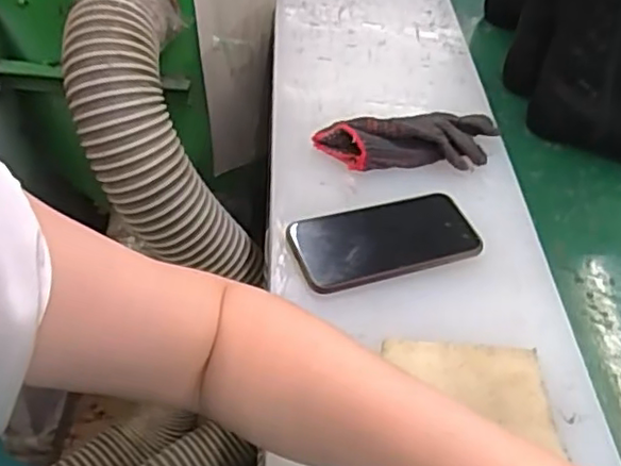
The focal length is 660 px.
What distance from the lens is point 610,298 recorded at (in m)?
0.612

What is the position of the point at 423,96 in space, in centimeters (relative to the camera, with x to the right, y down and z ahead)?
(12.7, -15.4, 73.9)

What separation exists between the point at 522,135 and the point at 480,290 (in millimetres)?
339

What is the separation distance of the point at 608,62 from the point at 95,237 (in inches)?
23.33

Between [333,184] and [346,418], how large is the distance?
321 mm

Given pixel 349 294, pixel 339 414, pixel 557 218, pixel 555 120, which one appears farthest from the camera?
pixel 555 120

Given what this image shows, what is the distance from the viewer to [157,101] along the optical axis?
30.64 inches

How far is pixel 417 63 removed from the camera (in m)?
0.786

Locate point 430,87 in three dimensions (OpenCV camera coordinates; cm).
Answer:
(13.6, -16.5, 74.9)

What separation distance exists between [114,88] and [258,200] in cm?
41.1

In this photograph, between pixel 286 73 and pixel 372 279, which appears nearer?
pixel 372 279

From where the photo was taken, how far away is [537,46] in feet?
2.678

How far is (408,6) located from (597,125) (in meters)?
0.299

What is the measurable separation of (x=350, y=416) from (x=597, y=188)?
1.773ft

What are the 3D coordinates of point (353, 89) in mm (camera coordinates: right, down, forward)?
(48, -159, 734)

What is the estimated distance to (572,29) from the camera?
2.418 feet

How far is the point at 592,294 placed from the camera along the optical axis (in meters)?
0.615

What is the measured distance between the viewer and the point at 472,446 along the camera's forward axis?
274mm

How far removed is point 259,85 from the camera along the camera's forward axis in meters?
0.953

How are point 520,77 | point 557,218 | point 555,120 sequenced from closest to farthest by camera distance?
point 557,218, point 555,120, point 520,77

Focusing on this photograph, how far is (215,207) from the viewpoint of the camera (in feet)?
2.811

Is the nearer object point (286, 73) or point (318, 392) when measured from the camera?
point (318, 392)

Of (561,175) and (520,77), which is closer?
(561,175)
